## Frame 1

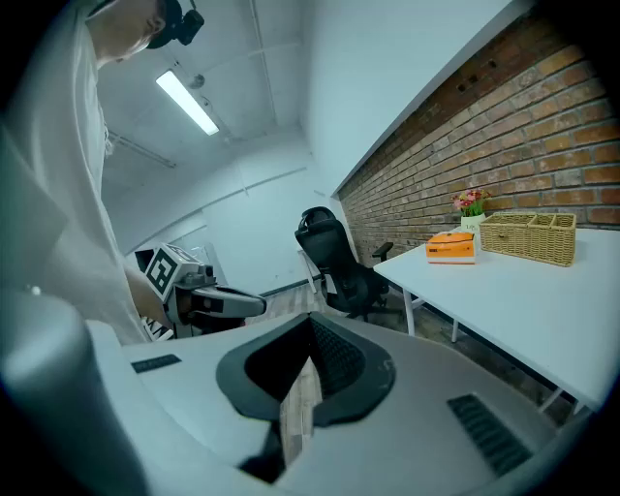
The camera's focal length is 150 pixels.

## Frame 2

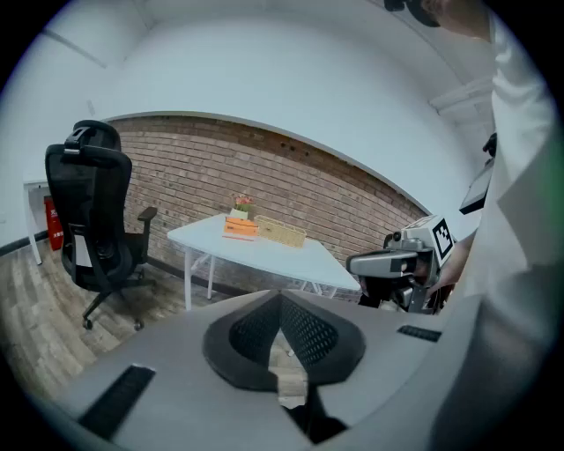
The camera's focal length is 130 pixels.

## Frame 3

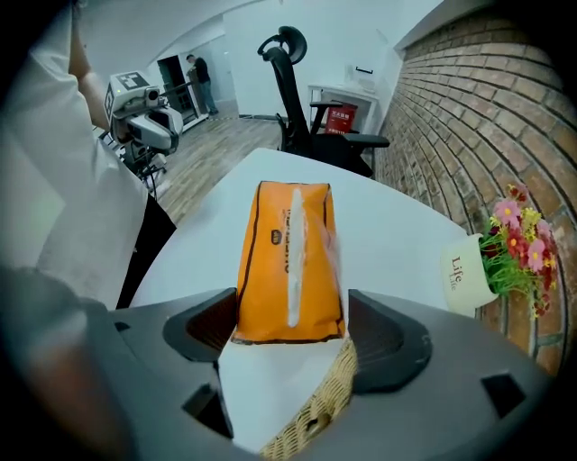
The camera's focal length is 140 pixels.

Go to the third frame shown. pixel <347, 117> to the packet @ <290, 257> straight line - 2.03 m
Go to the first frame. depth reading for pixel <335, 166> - 1.77 m
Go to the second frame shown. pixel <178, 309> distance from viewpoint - 0.78 m
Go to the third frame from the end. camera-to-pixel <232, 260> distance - 2.76 m
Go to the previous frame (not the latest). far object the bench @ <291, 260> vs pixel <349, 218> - pixel <349, 218>
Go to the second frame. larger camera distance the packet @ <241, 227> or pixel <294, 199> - pixel <294, 199>
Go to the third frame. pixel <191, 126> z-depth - 2.25 m
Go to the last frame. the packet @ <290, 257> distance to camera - 0.10 m
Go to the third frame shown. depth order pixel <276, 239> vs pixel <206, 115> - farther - pixel <206, 115>
